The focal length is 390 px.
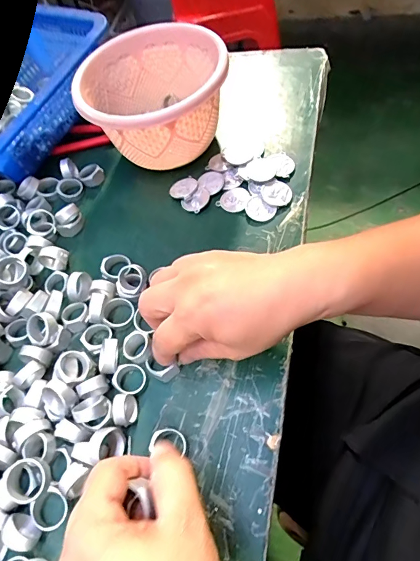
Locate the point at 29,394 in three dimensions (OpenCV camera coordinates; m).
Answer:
(-0.136, 0.086, 0.292)

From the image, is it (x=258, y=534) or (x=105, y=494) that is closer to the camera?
(x=105, y=494)

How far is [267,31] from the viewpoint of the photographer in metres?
1.025

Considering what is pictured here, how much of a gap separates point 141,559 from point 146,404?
5.04 inches

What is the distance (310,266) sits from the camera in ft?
0.820

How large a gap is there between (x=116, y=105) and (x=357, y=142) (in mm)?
1150

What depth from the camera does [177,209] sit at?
38.7 cm

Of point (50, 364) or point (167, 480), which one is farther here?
point (50, 364)

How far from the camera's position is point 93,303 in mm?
324

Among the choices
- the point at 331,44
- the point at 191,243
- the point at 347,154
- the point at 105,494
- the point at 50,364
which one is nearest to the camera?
the point at 105,494

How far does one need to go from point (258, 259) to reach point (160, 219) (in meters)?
0.157

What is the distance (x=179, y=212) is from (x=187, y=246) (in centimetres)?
4.1

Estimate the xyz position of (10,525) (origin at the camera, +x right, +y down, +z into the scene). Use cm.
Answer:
(-12.8, 15.7, 24.9)

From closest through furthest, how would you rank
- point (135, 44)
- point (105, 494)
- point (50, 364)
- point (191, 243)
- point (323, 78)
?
point (105, 494), point (50, 364), point (191, 243), point (135, 44), point (323, 78)

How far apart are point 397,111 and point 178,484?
1.690 meters

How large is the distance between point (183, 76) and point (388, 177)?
111.2 centimetres

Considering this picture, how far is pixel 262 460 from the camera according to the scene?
26.1 centimetres

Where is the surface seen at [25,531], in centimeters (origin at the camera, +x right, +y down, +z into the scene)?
(-12.3, 16.6, 25.8)

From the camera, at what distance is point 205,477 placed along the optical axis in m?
0.260

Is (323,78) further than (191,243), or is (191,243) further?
(323,78)

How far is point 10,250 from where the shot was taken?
0.386 metres

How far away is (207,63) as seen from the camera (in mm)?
392

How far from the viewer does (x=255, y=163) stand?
0.391 meters
